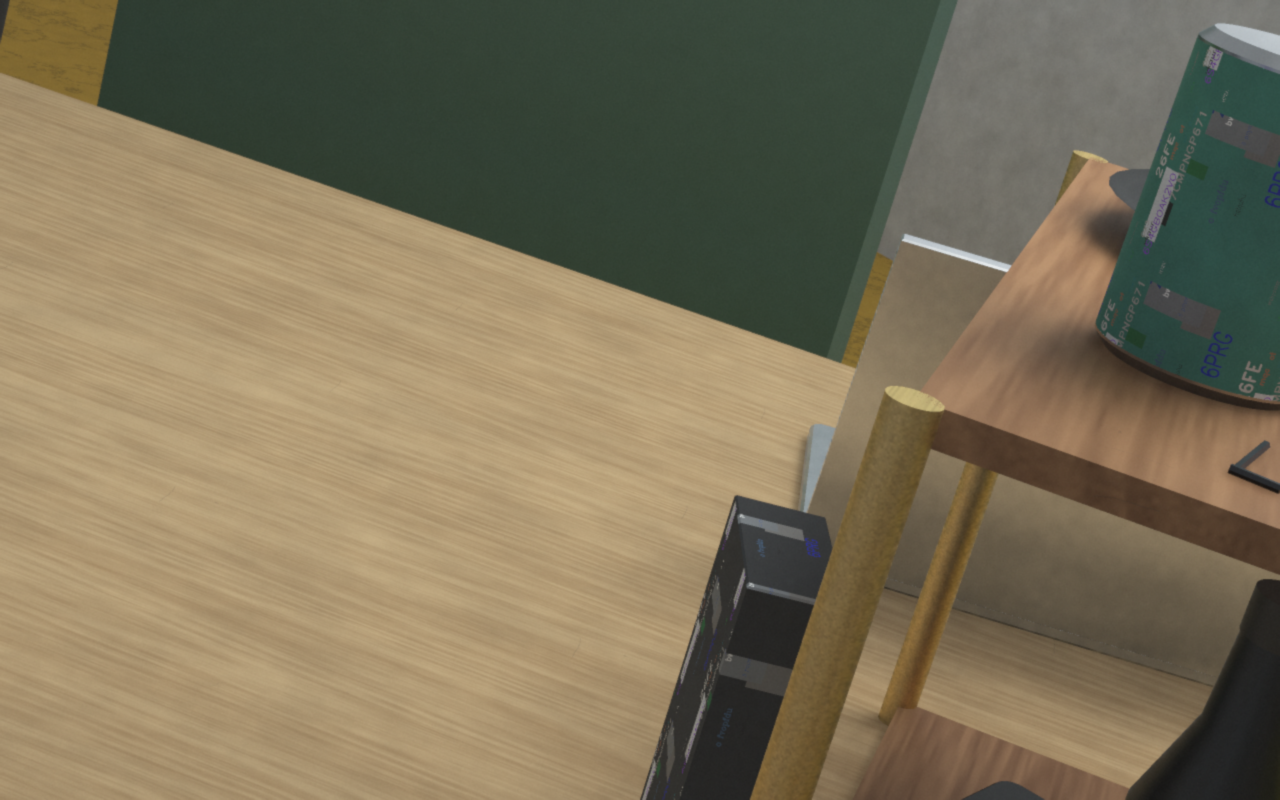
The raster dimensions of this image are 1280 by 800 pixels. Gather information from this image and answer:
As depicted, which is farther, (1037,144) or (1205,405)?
(1037,144)

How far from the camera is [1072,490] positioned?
63.5 centimetres

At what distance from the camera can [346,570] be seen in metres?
1.19

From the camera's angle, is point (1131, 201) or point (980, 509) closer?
point (1131, 201)

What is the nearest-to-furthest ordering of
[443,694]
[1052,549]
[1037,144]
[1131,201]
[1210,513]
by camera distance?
1. [1210,513]
2. [1131,201]
3. [443,694]
4. [1052,549]
5. [1037,144]

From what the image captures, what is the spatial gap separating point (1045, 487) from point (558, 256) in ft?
5.12

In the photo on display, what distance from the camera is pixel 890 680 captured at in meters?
1.19

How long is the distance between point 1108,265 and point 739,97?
1240 millimetres

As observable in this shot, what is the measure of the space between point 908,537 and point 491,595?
0.911ft

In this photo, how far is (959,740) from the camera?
1167 millimetres

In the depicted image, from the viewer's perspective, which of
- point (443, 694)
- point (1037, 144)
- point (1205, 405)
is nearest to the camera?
point (1205, 405)

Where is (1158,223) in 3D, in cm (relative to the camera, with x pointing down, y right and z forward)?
(-5.7, 16.7, 73.0)

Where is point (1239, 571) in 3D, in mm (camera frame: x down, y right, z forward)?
(100, 349, 1319)

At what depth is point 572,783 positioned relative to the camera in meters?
1.04

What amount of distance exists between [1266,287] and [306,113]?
1.60 meters

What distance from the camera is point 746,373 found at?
1.70m

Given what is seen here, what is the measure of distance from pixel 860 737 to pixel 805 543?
1.030 ft

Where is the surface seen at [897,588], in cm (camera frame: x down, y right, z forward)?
(11.4, 15.5, 136.6)

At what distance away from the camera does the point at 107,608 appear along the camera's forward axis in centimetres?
107.6

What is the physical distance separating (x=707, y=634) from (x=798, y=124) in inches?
49.21

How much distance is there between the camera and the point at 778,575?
2.767 feet

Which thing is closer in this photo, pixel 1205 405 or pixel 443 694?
pixel 1205 405

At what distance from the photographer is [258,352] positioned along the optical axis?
1.46 m
